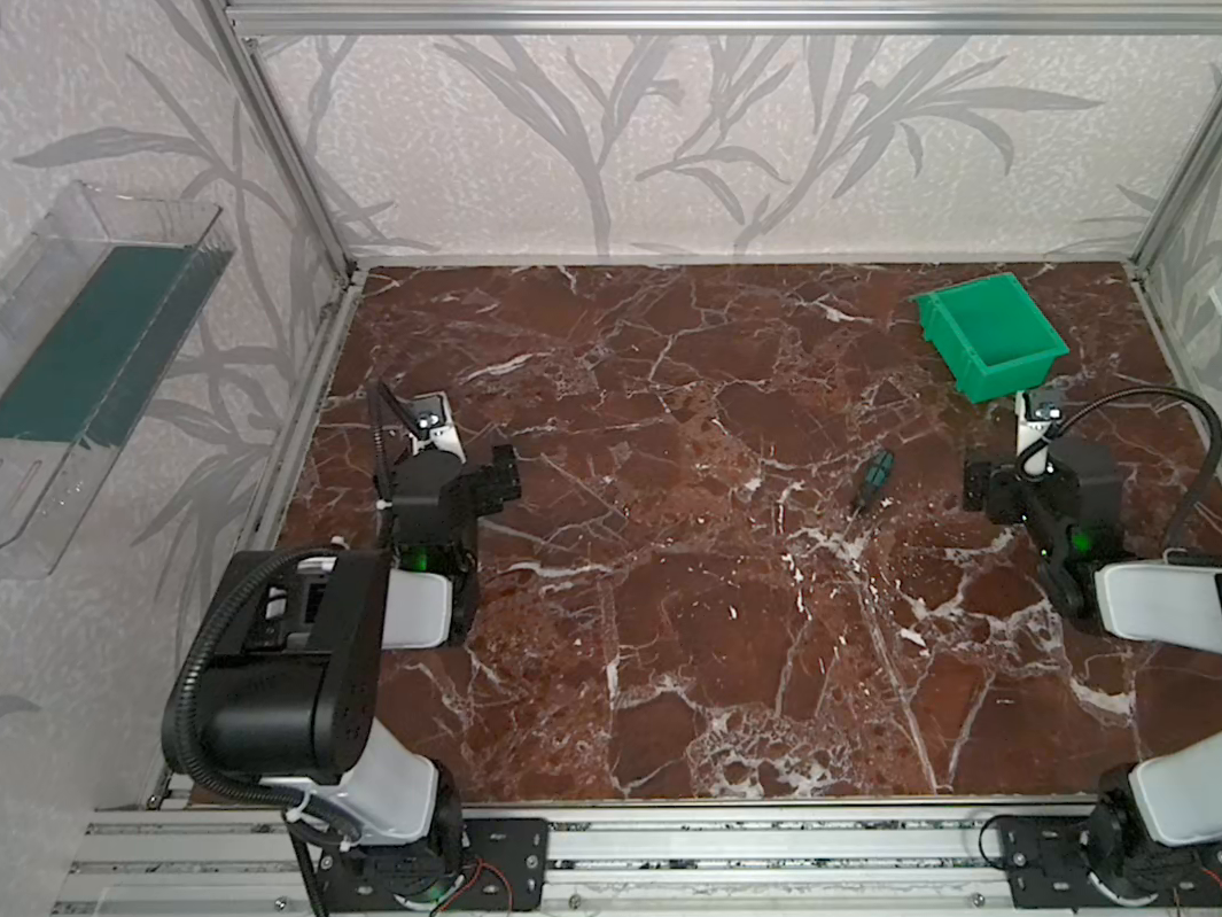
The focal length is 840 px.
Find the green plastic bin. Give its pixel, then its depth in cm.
(989, 335), 105.2 cm
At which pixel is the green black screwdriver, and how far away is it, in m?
(882, 469), 0.997 m
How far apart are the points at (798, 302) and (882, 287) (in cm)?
13.0
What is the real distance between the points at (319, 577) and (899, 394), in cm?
74.7
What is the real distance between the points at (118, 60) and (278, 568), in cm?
60.3
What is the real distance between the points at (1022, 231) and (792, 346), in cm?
41.2
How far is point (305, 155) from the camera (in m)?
1.11
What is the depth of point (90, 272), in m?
0.78
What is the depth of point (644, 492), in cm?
100.1
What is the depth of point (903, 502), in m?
0.99
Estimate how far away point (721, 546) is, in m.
0.96
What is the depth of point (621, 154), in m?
1.14
